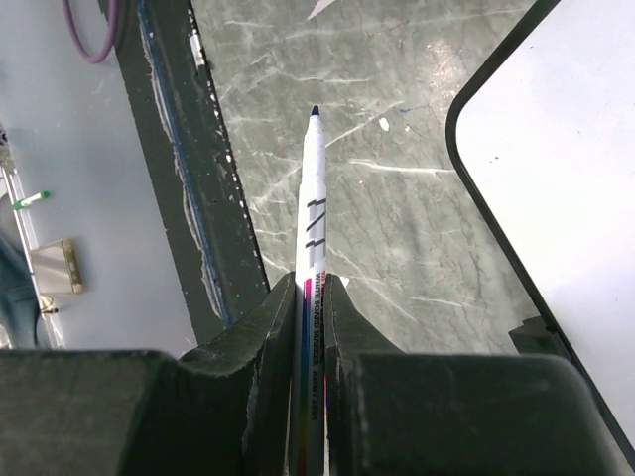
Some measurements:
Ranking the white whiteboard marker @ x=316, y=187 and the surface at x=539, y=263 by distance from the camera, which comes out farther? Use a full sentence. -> Checking the white whiteboard marker @ x=316, y=187 against the surface at x=539, y=263, the farther from the camera turns out to be the surface at x=539, y=263.
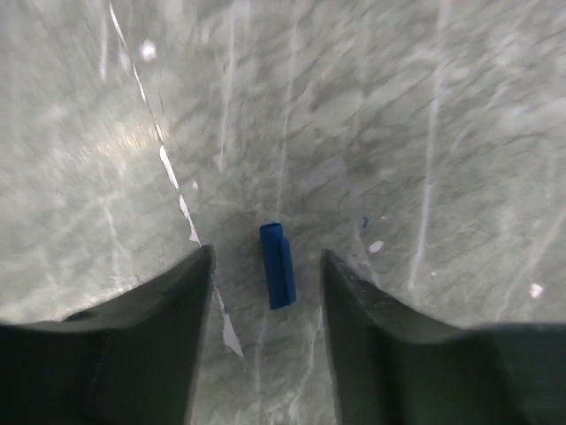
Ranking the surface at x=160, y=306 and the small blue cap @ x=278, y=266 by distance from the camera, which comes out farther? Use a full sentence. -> Checking the surface at x=160, y=306 against the small blue cap @ x=278, y=266, the farther from the camera turns out to be the small blue cap @ x=278, y=266.
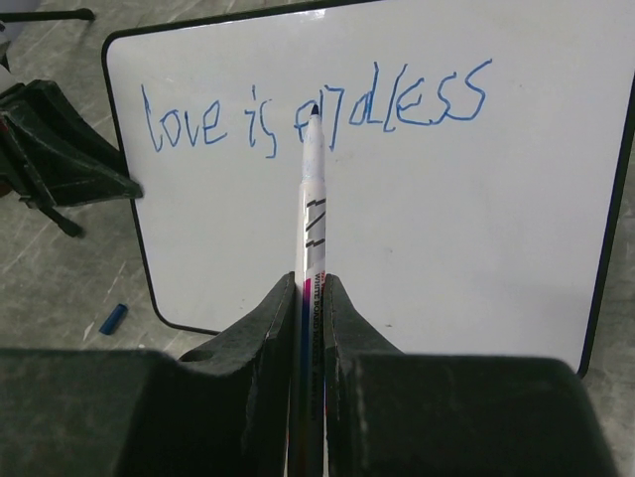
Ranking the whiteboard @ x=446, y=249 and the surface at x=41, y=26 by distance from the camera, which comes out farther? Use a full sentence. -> Checking the whiteboard @ x=446, y=249 against the surface at x=41, y=26, the farther from the camera turns out to be the surface at x=41, y=26.
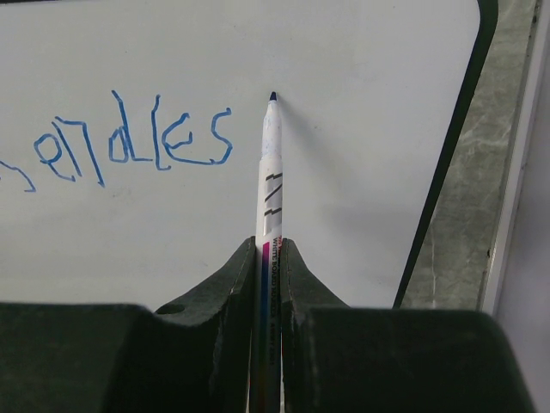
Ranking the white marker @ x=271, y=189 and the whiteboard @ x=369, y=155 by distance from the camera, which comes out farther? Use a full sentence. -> Checking the white marker @ x=271, y=189 against the whiteboard @ x=369, y=155, the farther from the camera turns out to be the whiteboard.
